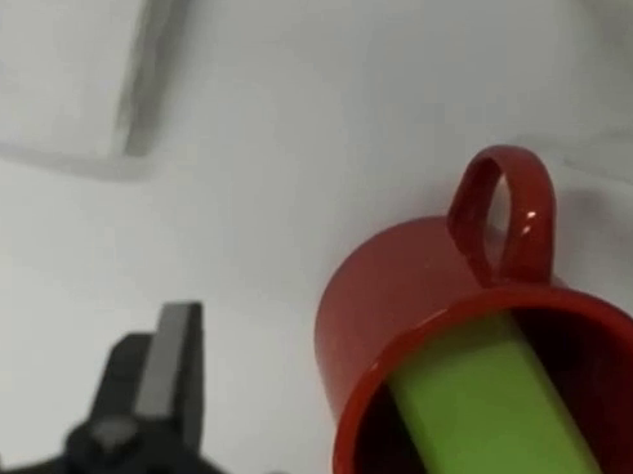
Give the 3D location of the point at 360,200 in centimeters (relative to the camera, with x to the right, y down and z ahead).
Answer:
(1.4, -1.2, 31.0)

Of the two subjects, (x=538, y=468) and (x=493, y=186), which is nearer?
(x=538, y=468)

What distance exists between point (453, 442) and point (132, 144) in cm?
13.4

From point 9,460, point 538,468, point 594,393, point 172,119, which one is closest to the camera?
point 538,468

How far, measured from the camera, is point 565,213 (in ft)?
1.055

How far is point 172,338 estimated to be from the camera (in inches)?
5.52

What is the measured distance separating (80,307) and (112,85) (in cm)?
8.1

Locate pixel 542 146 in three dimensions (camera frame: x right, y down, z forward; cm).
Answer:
(7.4, -3.0, 31.3)

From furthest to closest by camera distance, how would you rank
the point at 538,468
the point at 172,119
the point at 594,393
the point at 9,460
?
1. the point at 9,460
2. the point at 172,119
3. the point at 594,393
4. the point at 538,468

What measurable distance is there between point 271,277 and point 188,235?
31 millimetres

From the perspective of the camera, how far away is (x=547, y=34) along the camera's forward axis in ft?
0.987

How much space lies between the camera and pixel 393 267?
0.272 metres

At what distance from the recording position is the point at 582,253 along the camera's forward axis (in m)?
0.328

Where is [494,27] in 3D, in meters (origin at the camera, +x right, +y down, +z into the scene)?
(0.055, -0.065, 0.298)

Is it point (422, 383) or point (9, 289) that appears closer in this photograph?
point (422, 383)

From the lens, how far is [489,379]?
0.798ft

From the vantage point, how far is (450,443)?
237mm

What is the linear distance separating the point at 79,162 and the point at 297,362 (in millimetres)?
101

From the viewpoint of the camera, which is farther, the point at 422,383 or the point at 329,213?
the point at 329,213

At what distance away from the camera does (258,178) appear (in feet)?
0.992

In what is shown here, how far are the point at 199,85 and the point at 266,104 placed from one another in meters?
0.022

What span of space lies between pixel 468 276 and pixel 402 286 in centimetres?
2.0

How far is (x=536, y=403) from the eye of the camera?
0.238 metres
